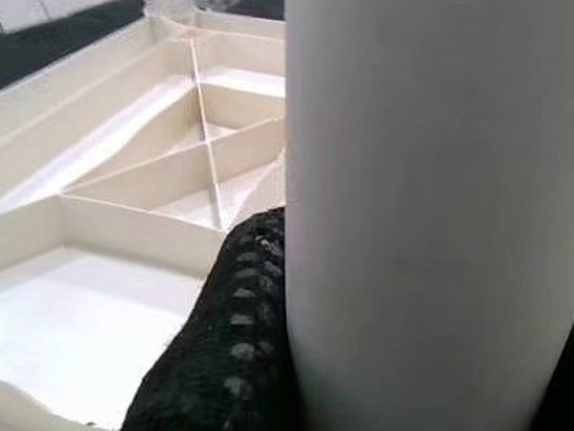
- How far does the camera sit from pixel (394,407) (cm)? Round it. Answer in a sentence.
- In camera coordinates, pixel (394,407) has a depth of 6 cm.
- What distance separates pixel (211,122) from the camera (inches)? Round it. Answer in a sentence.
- The camera is separated from pixel (211,122) by 16 in.
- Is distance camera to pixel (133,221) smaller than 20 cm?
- no
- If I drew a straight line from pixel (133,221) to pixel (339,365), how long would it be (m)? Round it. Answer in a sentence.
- Measured in 3D, the distance from pixel (133,221) to pixel (339,365) is 0.25 m.
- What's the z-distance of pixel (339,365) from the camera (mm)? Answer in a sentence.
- The z-distance from the camera to pixel (339,365) is 61 mm.
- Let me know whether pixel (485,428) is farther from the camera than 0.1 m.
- no
